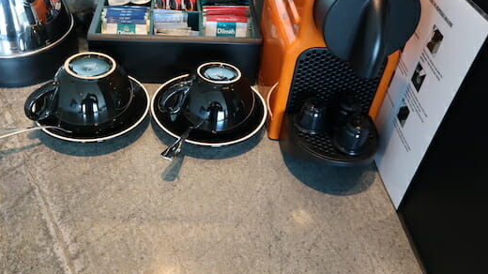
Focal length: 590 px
The distance between the camera and the black saucer at (x=205, y=136) comes out to 75.8 cm.
The distance from the camera to the instruction card is 65.5 cm.
The coffee machine drip tray at (x=329, y=112) has a depth from the camera of 73.3 cm.
Looking at the spot at pixel (x=152, y=15) and the spot at pixel (x=423, y=235), the one further back is the spot at pixel (x=152, y=15).
The Euclidean distance from the coffee machine drip tray at (x=329, y=112) to the instruction card at (x=426, y=75) measures 12.2 cm.
